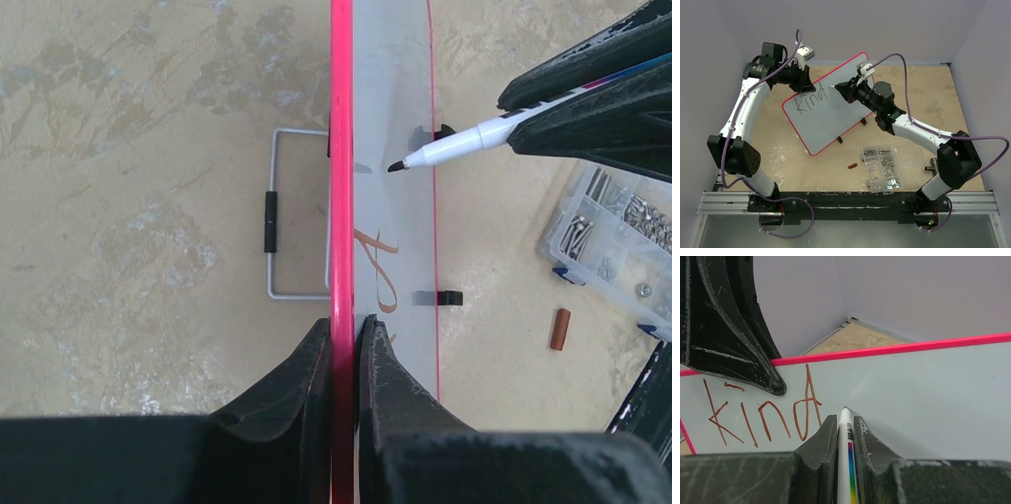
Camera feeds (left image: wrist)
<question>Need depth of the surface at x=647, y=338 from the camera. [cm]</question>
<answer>45.8</answer>
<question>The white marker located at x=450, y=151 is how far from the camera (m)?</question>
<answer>0.163</answer>
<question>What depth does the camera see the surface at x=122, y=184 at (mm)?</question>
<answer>391</answer>
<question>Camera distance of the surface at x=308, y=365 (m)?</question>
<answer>0.103</answer>
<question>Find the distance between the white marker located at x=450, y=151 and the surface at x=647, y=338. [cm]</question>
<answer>43.7</answer>
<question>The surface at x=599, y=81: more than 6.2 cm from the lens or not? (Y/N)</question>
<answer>Y</answer>
